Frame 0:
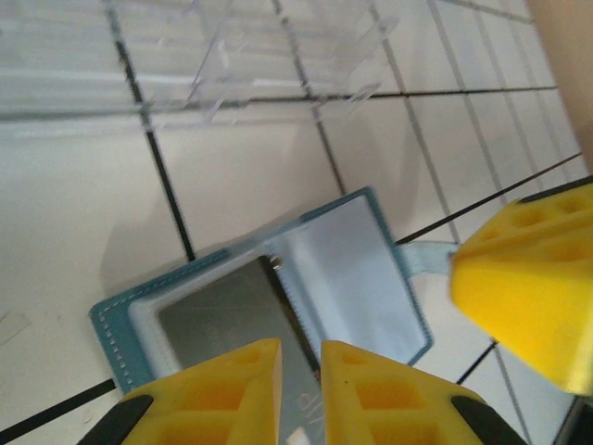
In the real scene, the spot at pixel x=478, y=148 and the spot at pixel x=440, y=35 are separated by 11.1cm, point to point.
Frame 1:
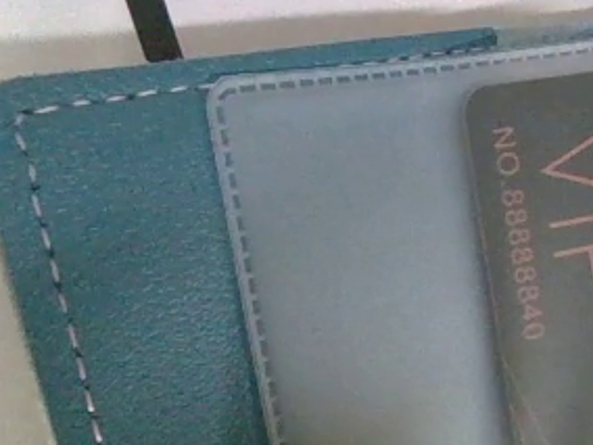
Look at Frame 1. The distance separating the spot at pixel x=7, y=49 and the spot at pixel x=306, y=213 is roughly 3.3cm.
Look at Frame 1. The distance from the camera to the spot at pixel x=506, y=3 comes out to 11.0cm.
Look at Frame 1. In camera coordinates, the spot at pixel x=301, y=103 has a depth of 8.7cm.
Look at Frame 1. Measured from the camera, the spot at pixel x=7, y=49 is 8.8cm away.
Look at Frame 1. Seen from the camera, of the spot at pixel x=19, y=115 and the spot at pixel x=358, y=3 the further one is the spot at pixel x=358, y=3.
